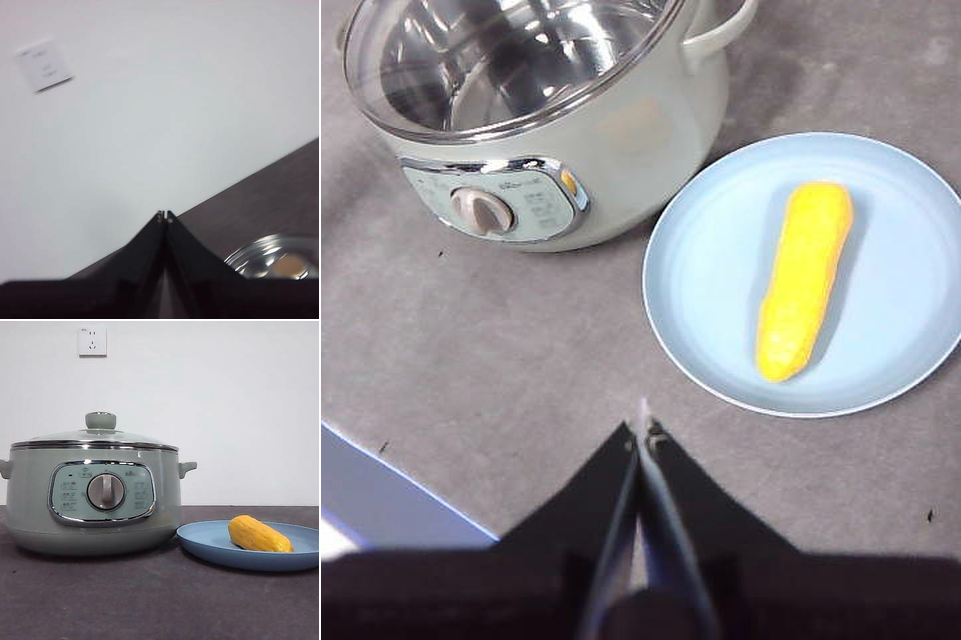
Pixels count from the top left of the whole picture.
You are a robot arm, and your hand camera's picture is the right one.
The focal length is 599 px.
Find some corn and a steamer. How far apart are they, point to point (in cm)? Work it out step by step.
Corn: at (805, 280), depth ~ 35.1 cm
Steamer: at (604, 146), depth ~ 34.3 cm
Offset in the image plane ~ 14.0 cm
Depth offset = 35.1 - 34.3 = 0.8 cm
Distance = sqrt(offset in the image plane**2 + depth offset**2) = sqrt(14.0**2 + 0.8**2) = 14.0 cm
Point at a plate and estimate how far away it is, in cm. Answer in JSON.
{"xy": [924, 360], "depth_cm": 33.6}
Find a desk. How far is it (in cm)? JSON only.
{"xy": [403, 347], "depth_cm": 45.2}
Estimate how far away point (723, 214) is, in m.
0.418
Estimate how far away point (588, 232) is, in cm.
39.3
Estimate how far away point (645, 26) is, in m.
0.433
